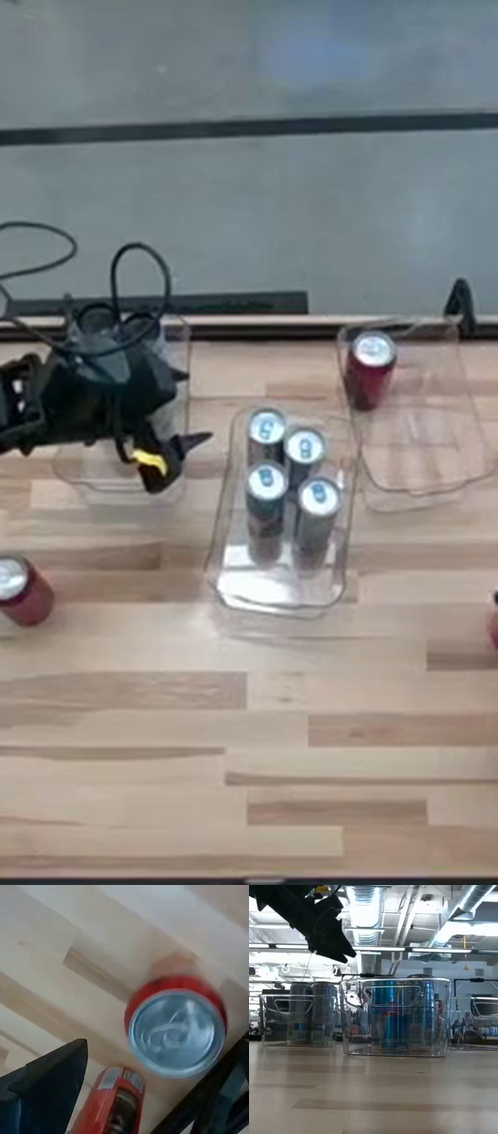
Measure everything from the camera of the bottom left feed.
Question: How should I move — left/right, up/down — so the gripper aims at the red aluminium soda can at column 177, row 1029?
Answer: right: 9 mm, up: 3 mm

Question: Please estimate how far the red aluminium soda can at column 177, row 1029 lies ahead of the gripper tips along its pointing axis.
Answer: around 17 mm

